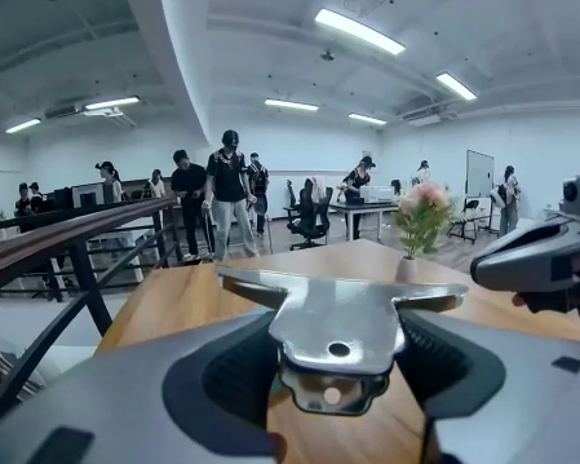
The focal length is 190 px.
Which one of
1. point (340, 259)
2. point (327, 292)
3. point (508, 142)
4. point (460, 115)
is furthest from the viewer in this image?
point (460, 115)

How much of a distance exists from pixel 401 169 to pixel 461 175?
1791mm

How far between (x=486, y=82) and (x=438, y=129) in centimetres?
166.6

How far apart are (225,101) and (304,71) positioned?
6.738ft

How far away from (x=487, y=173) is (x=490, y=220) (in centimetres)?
98.8

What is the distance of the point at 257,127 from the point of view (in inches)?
176.52

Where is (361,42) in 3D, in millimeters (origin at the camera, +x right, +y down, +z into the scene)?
(907, -2845, 2005)

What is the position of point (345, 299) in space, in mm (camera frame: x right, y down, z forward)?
(26, 33, 89)

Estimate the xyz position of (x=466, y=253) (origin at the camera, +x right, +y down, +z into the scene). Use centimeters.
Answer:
(255.0, 38.3, 212.3)

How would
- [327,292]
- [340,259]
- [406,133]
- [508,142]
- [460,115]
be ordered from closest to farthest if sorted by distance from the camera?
1. [327,292]
2. [340,259]
3. [508,142]
4. [460,115]
5. [406,133]

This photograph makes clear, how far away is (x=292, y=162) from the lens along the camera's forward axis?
188.93 inches

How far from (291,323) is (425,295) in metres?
0.077

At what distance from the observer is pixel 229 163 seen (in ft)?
6.940

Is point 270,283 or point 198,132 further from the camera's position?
point 198,132

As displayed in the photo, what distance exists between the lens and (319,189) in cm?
221.8

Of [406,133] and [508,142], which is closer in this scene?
[508,142]

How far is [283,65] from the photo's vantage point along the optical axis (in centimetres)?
286.3

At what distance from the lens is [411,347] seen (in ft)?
0.216

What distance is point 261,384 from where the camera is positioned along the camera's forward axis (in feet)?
0.255

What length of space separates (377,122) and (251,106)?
11.057 ft

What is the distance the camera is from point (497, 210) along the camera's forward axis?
8.130 ft

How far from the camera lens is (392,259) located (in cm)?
68.6
